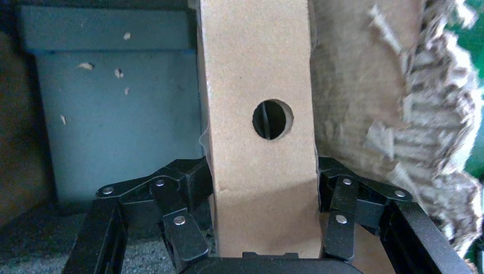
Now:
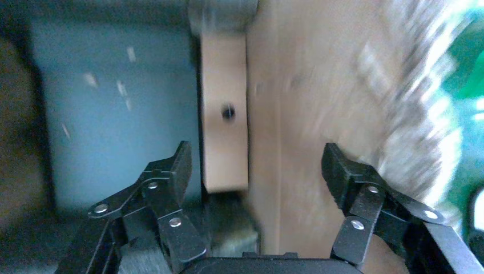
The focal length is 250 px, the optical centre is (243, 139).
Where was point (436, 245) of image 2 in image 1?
on the gripper
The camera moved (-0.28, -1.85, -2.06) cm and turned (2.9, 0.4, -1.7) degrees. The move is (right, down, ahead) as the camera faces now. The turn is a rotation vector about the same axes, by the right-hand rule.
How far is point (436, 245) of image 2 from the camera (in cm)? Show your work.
In image 1: it moves with the camera, so can't triangulate
Estimated depth ≈ 8.1 cm
